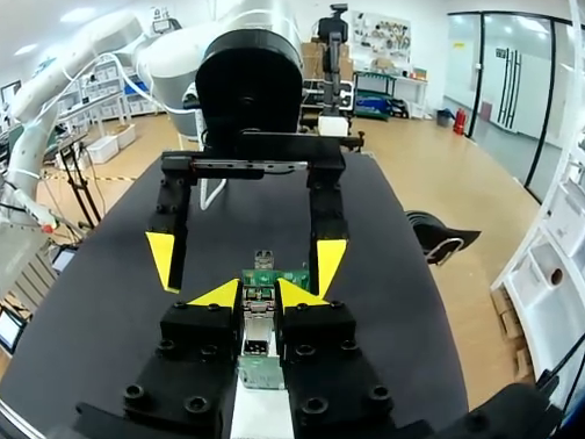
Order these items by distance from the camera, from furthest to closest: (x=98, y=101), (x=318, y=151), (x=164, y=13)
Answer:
1. (x=164, y=13)
2. (x=98, y=101)
3. (x=318, y=151)

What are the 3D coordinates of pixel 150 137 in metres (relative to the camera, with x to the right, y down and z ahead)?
(-2.039, -1.151, 2.964)

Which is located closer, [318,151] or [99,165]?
[318,151]

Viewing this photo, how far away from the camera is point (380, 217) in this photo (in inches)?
19.22

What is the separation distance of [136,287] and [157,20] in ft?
16.110

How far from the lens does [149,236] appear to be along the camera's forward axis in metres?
0.137

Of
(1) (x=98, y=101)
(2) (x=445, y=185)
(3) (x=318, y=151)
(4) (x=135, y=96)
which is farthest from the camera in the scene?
(4) (x=135, y=96)

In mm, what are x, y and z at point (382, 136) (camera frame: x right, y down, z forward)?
(1209, -1061, 2958)

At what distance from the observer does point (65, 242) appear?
1.292 metres

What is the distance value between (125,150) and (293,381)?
3550 mm

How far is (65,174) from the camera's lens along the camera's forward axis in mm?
2161

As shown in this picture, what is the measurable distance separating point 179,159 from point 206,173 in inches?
0.93

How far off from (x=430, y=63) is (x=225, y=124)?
4.918 meters

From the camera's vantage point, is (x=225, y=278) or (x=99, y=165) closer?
(x=225, y=278)

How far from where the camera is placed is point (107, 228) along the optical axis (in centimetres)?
43.0

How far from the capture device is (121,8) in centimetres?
246.3

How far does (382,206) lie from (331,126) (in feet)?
6.371

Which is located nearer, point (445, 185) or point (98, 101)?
point (445, 185)

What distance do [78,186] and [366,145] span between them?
9.342ft

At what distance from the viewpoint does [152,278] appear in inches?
13.75

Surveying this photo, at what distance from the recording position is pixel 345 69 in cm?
276.7

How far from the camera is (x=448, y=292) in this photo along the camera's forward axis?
46.69 inches

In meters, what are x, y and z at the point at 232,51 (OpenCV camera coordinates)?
(-0.031, -0.091, 0.108)
